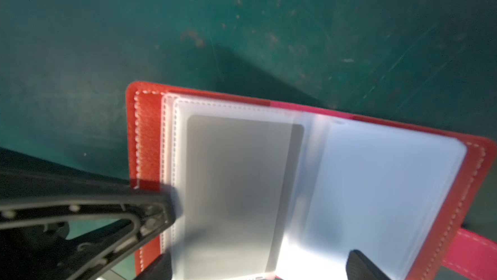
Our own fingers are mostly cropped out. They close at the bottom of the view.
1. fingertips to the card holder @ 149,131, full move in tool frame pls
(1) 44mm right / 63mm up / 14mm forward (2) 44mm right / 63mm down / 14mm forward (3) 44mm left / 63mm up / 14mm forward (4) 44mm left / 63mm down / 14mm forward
3
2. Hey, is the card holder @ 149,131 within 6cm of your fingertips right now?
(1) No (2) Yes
1
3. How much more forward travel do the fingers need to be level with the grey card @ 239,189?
14mm
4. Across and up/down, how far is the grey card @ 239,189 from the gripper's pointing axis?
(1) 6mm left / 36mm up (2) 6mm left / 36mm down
1
